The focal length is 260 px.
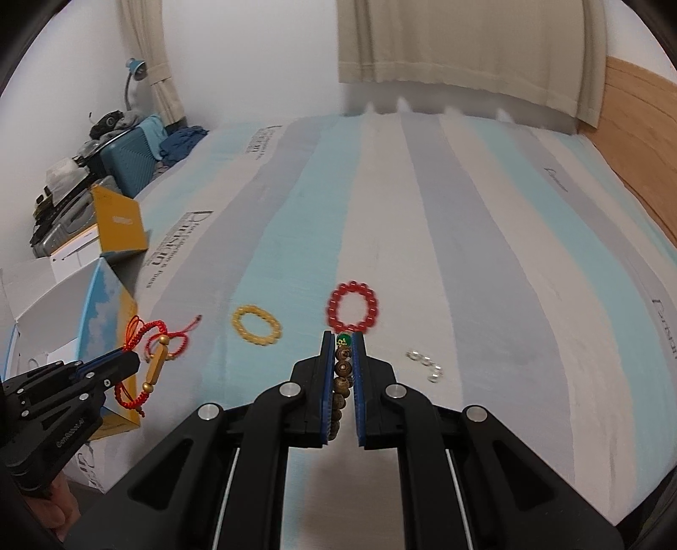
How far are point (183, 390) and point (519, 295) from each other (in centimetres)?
46.8

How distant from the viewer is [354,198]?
1.760ft

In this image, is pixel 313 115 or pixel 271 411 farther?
pixel 313 115

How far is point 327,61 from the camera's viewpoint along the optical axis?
819 mm

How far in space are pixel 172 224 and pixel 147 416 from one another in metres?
0.486

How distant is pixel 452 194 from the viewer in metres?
0.525

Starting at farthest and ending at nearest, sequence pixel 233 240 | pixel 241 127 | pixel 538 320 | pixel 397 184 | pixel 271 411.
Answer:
pixel 241 127
pixel 397 184
pixel 233 240
pixel 538 320
pixel 271 411

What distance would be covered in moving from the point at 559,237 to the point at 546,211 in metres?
0.105

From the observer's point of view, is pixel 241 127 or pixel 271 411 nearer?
pixel 271 411

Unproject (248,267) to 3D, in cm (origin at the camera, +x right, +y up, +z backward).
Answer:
(-15.9, 1.3, -40.4)

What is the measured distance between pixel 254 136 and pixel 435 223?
83.4 centimetres

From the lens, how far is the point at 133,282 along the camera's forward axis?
39.8cm

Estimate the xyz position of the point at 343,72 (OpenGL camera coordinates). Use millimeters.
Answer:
(-8, 748, -746)

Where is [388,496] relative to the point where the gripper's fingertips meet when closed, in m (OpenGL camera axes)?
(0.038, -0.167, -0.045)

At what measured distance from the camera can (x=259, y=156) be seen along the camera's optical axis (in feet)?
2.620

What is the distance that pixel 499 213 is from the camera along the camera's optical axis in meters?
0.465

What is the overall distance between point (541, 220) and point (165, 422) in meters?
0.741

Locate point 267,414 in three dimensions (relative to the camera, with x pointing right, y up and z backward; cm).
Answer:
(-2.2, -3.8, -6.2)

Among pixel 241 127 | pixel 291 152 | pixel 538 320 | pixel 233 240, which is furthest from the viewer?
pixel 241 127

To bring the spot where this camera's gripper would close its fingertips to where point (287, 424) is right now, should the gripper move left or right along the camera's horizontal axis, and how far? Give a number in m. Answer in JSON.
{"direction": "left", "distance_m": 0.018}

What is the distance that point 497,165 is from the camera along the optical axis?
0.630m

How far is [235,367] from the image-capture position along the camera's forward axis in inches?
11.02

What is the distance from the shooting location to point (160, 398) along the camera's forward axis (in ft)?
0.798

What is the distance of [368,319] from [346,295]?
0.162 ft

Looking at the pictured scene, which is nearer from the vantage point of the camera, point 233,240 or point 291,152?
point 233,240

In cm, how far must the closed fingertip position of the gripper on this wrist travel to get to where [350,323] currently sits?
18.5

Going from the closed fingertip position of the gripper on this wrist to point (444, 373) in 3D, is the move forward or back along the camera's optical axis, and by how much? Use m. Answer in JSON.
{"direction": "forward", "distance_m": 0.127}
